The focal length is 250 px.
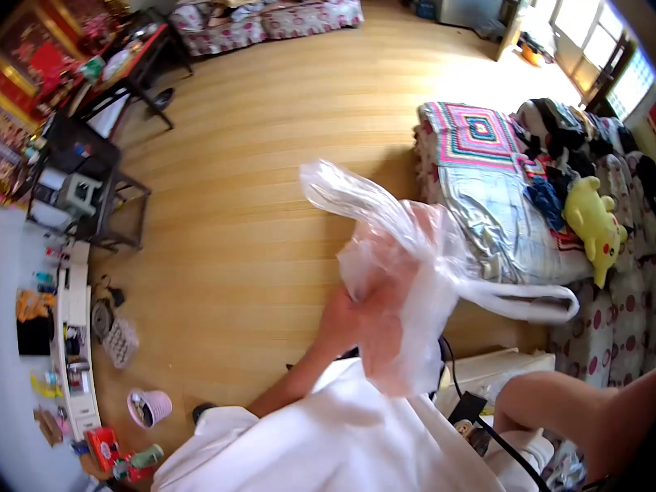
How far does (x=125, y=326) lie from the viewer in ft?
4.864

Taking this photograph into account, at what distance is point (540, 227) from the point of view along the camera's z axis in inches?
36.15

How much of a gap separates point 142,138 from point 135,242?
113.8cm

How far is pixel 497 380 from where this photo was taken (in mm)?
737

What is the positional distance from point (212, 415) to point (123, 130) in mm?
3017

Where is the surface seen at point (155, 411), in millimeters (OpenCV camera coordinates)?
(-1147, 1128, 1130)

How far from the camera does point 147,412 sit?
3.634 ft

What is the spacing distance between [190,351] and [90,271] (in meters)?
1.544

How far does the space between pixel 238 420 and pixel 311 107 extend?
2.001 meters

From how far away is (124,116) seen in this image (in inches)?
77.50

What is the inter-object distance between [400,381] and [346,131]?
176.6cm

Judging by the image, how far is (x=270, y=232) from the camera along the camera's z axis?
5.118 feet

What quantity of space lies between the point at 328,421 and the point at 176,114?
262.4cm

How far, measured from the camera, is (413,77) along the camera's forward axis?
5.724 ft

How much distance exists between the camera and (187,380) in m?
1.382

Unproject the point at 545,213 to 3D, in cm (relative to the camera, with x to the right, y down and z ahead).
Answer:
(110.9, -17.0, 91.8)

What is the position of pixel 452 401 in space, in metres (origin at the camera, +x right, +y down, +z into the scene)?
(0.512, 0.613, 0.780)

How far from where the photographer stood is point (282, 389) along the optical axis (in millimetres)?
314
